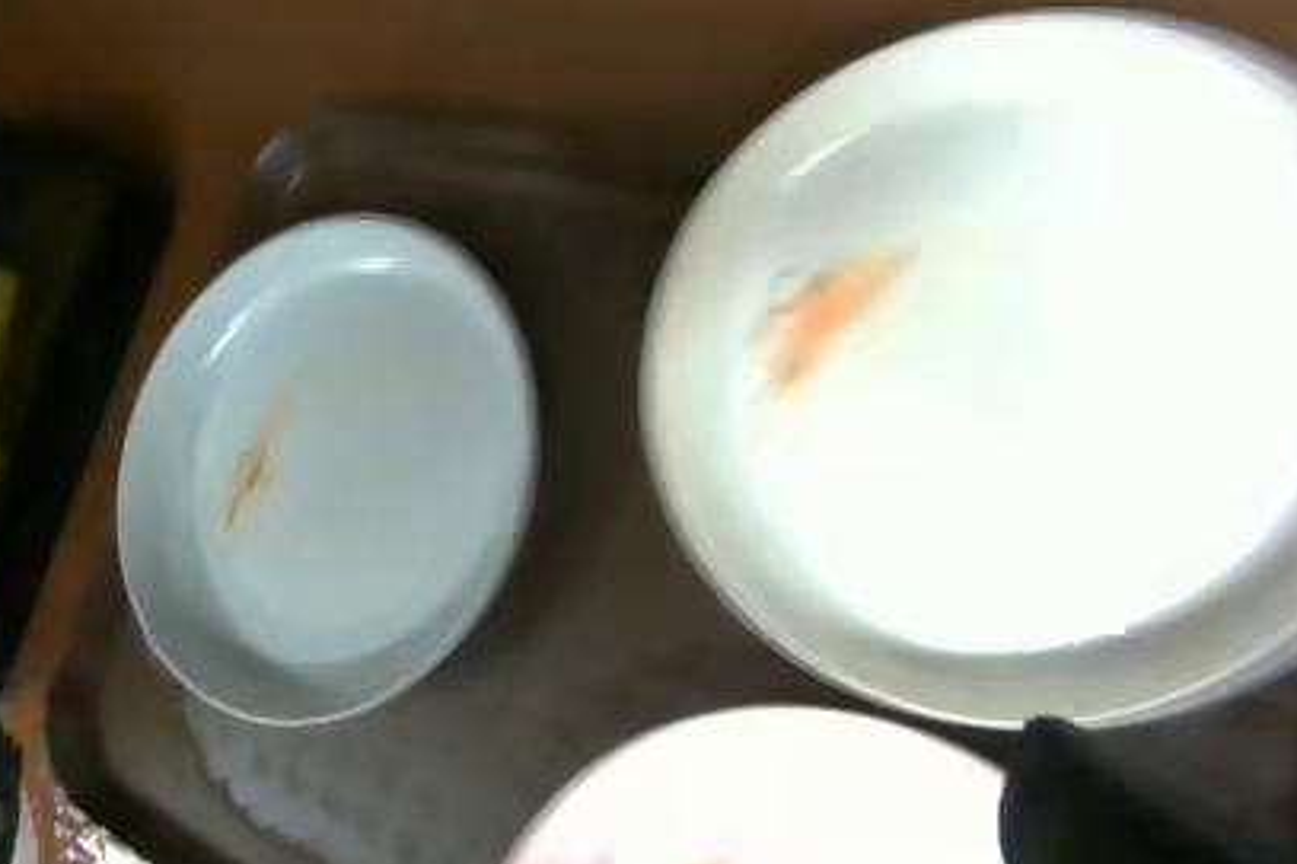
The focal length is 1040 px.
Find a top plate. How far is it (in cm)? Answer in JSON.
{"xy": [1056, 282], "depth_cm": 28.9}
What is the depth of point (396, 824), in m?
0.349
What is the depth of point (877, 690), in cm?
27.7
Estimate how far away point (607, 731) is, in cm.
32.4
